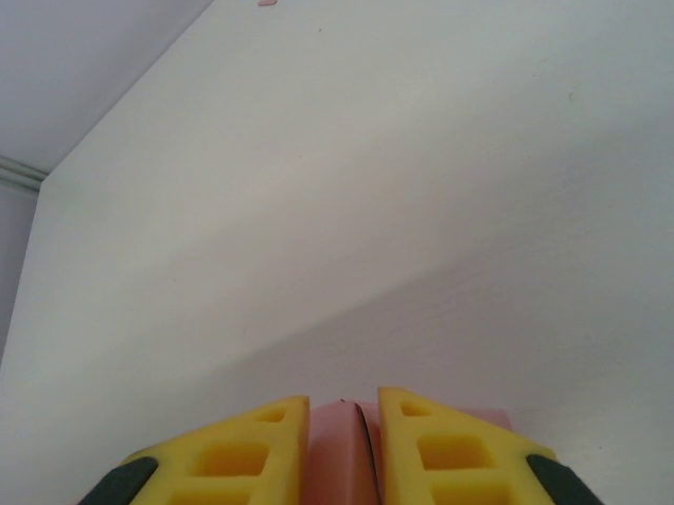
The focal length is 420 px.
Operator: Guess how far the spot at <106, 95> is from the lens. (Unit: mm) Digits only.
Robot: 595
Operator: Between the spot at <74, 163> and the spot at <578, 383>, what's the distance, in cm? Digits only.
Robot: 68.4
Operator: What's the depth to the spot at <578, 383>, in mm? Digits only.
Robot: 150
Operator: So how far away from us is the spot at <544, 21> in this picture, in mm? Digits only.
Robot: 200
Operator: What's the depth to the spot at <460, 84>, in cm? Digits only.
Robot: 22.1
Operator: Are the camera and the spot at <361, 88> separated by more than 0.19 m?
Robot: yep
